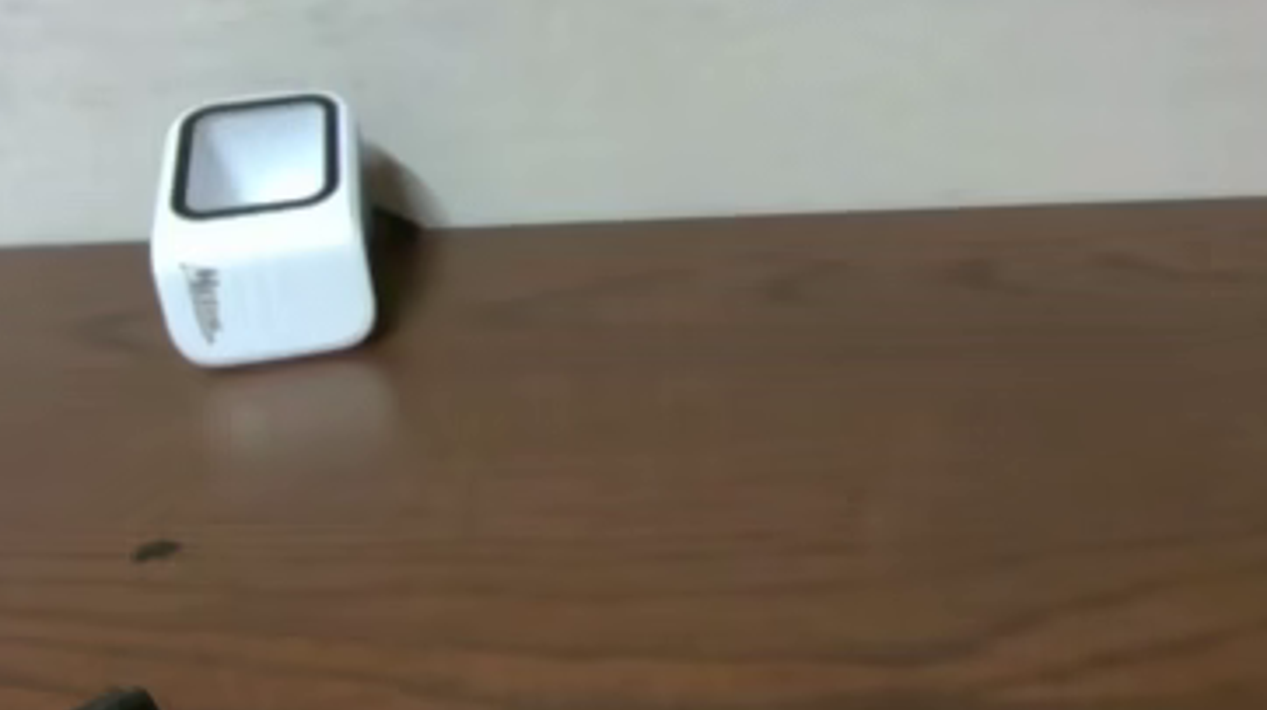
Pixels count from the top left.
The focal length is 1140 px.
To fit around the small white box, the fingers should spread 8.6 cm.
Seen from the camera, the small white box lies at a depth of 48.0 cm.
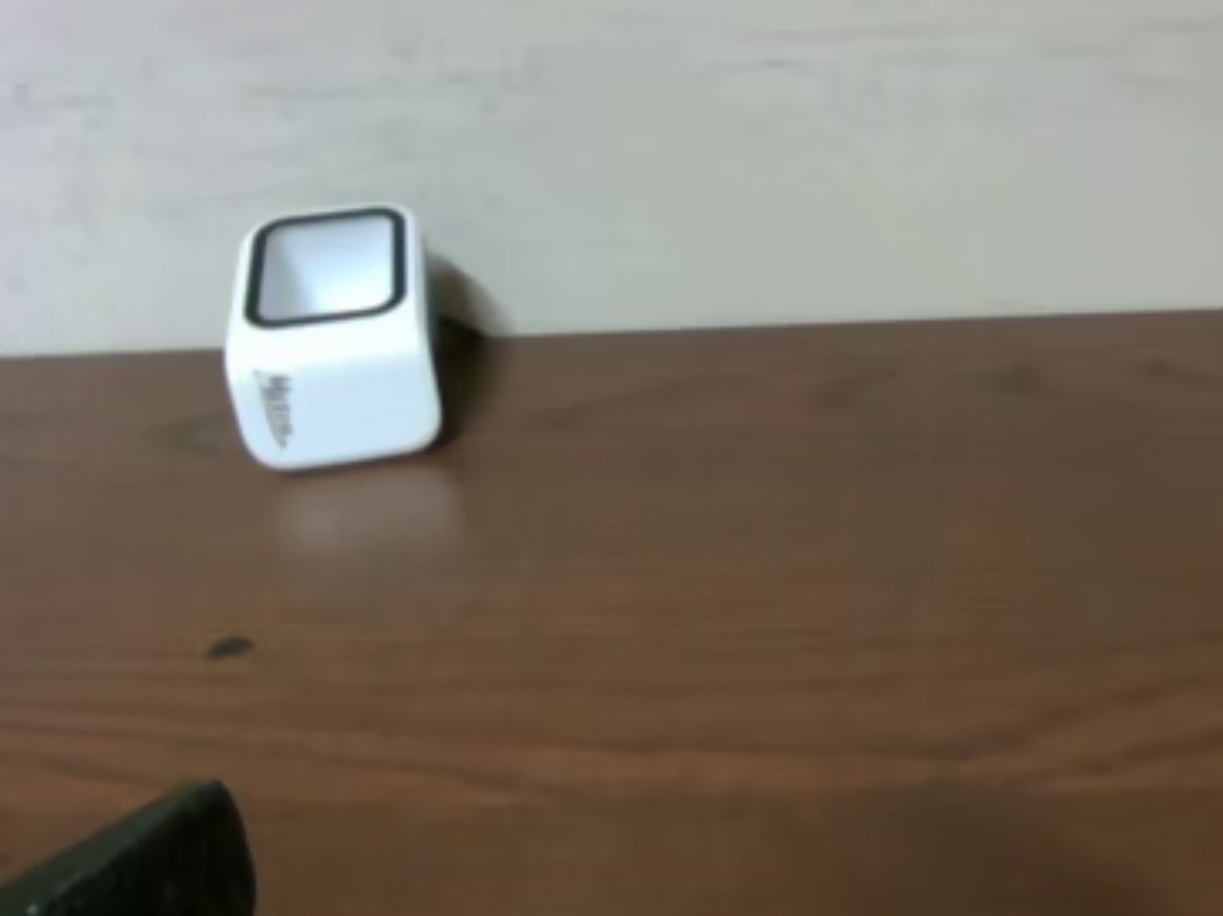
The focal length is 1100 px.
Seen from the camera, the small white box lies at a depth of 47.5 cm.
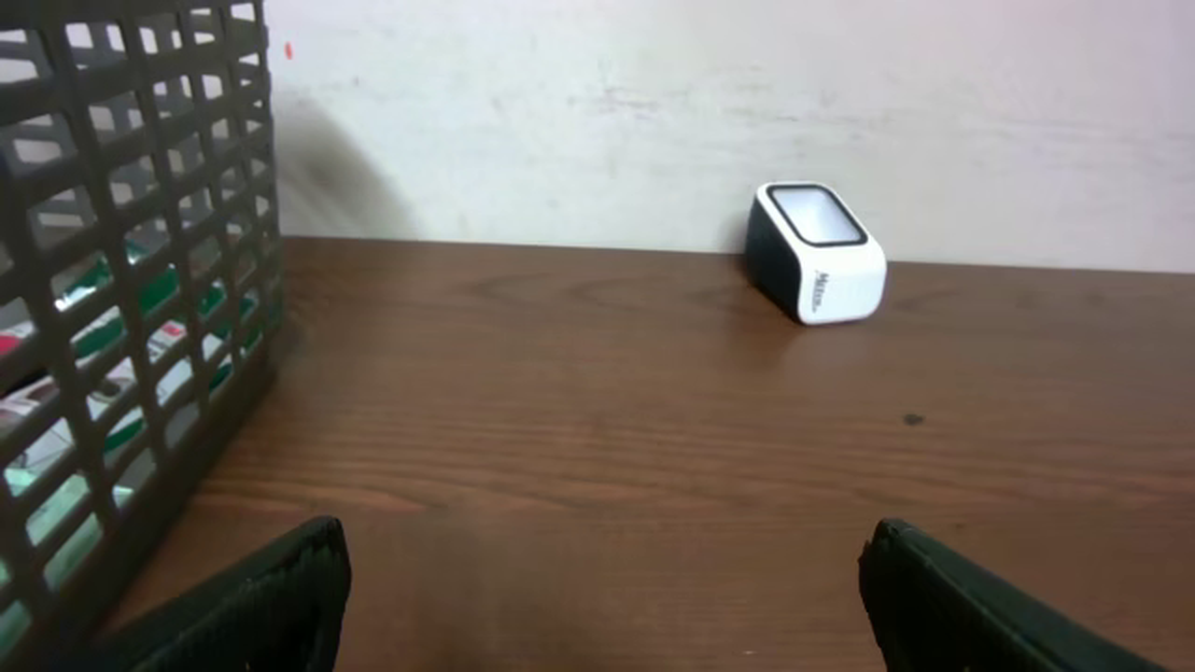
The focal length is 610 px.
Seen from the camera, the small white box lies at a depth of 48.1 cm.
